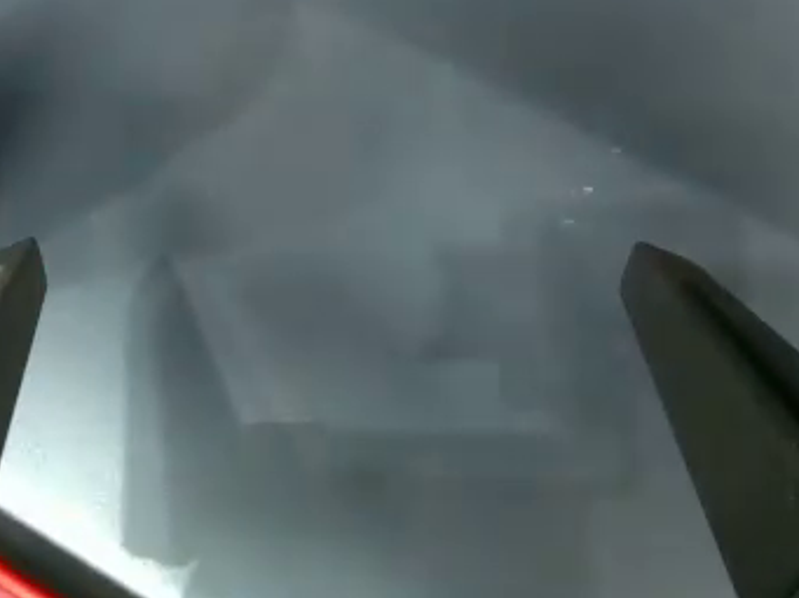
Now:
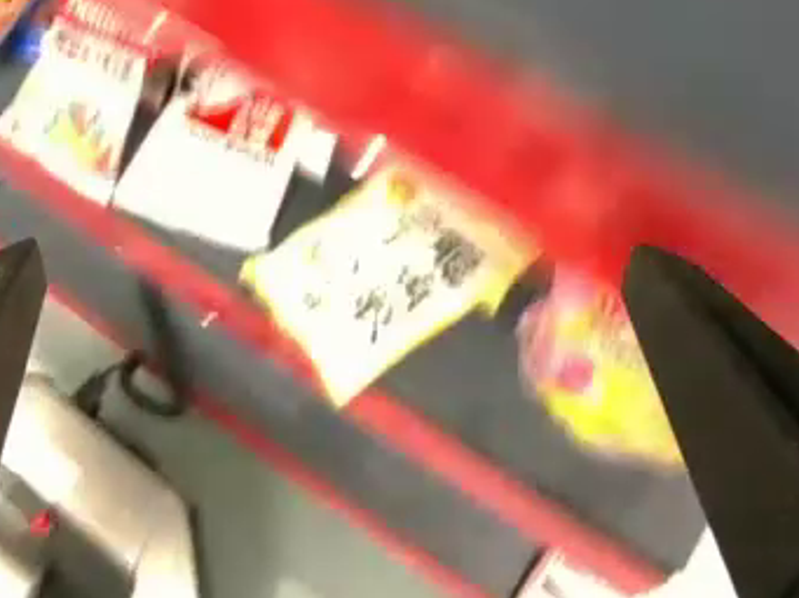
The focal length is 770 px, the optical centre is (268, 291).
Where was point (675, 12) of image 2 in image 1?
out of view
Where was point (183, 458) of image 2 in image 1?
hidden
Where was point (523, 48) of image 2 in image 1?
out of view
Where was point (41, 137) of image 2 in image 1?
out of view
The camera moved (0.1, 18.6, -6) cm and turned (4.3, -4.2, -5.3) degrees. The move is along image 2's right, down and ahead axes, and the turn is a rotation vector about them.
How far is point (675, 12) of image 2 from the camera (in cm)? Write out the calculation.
Same point in image 1: out of view, so can't triangulate
Estimated depth ≈ 18.2 cm
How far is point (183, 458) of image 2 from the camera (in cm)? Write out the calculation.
Same point in image 1: hidden, so can't triangulate
Estimated depth ≈ 103.6 cm
